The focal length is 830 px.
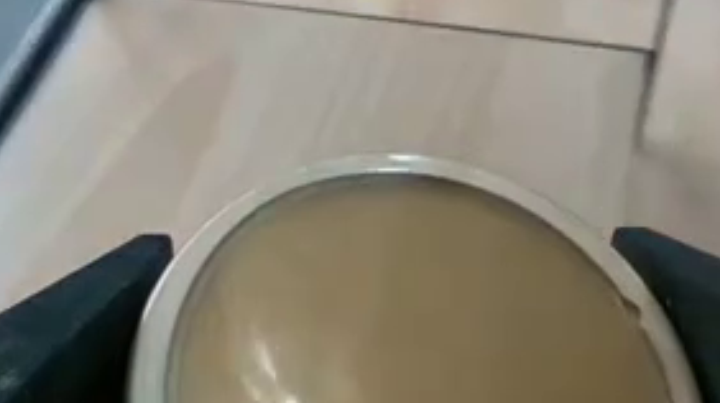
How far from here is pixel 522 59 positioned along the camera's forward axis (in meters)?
0.263

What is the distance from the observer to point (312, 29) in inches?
11.18

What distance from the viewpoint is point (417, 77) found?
0.266 meters

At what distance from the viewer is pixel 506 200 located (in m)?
0.100

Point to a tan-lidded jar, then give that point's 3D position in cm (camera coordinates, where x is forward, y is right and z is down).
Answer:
[412,358], at (9.1, 0.5, 1.7)

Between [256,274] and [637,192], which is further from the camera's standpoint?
[637,192]

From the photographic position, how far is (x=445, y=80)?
0.863 ft

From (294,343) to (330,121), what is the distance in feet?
0.573

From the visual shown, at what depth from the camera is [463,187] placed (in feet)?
0.331

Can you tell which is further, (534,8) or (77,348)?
(534,8)

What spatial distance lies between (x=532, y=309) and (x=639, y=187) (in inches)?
8.15

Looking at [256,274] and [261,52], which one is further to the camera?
[261,52]

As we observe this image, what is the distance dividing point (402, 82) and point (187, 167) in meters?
0.074

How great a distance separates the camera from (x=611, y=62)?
10.17 inches

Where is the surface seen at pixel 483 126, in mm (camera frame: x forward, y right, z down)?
(252, 37, -23)

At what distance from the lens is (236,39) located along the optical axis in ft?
0.939

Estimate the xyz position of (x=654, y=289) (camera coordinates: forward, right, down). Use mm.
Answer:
(97, 33, 10)
